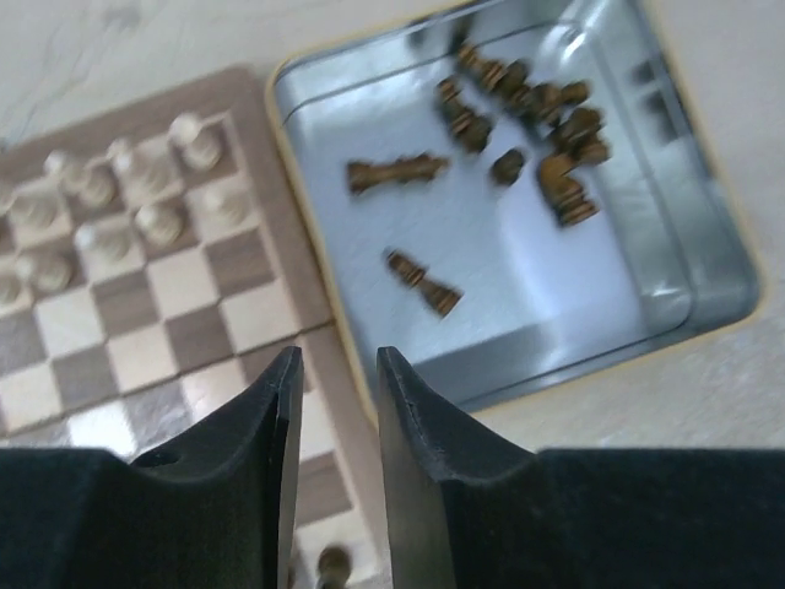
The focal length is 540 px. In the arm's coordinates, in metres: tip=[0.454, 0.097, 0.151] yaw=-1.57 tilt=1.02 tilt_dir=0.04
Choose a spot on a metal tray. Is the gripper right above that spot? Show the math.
Metal tray: pixel (589, 293)
Spot straight below the gripper: (353, 362)
Offset right in the image ≈ 0.123 m
Offset up in the image ≈ 0.036 m
Image right, in the arm's axes = (cos(yaw), sin(yaw)) = (cos(-1.57), sin(-1.57)) = (0.001, -1.000)
Image up, in the arm's axes = (-sin(yaw), cos(yaw)) = (1.000, 0.001)
Move = offset right × image right + offset up × image up = 0.123 × (0.001, -1.000) + 0.036 × (1.000, 0.001) = (0.036, -0.123) m
Goal = tip + move = (0.454, 0.097) + (0.036, -0.123) = (0.490, -0.026) m
Length of the move = √(0.036² + (-0.123)²) = 0.128 m
Lined up (within 0.02 m)? 0.128 ≥ 0.02, so no
